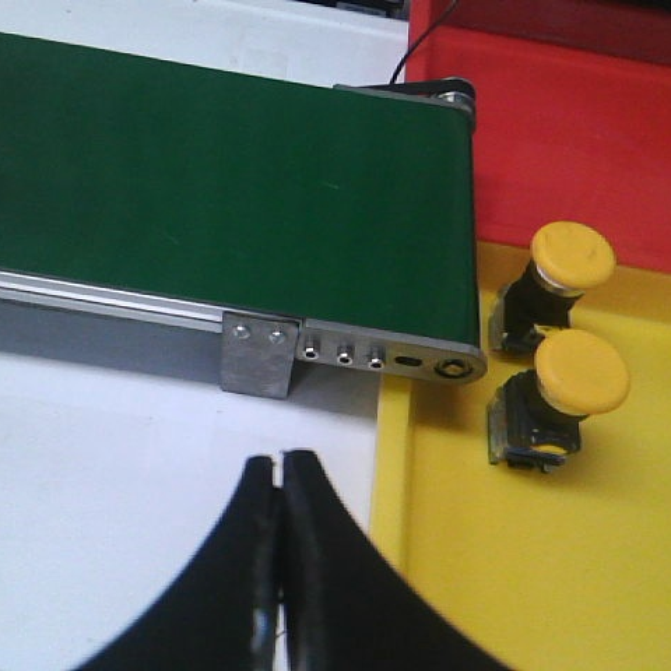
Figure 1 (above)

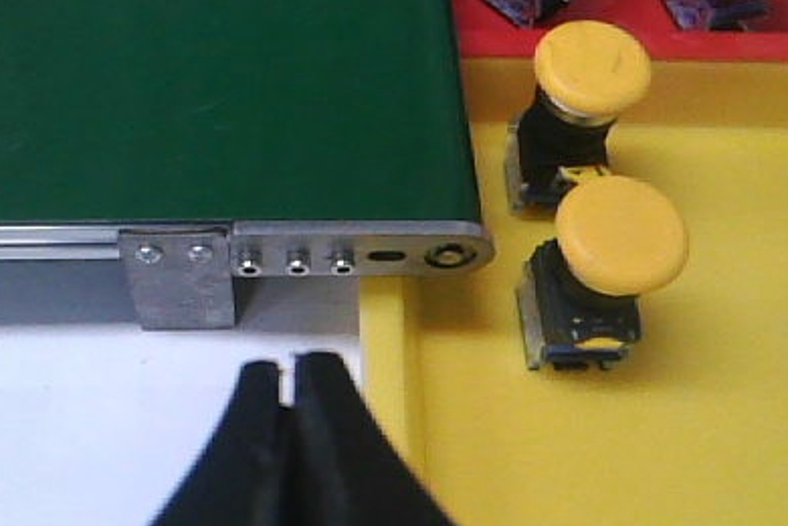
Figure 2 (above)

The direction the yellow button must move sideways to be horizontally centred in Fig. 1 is left.
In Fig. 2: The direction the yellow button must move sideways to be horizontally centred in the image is left.
